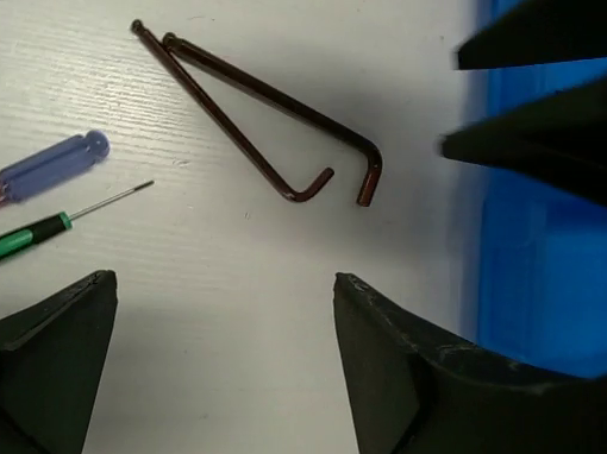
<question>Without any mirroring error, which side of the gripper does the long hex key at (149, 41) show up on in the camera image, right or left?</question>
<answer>left</answer>
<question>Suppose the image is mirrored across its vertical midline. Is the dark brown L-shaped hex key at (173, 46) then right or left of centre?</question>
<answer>right</answer>
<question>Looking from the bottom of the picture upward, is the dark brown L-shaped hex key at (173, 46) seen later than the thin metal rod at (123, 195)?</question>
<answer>yes</answer>
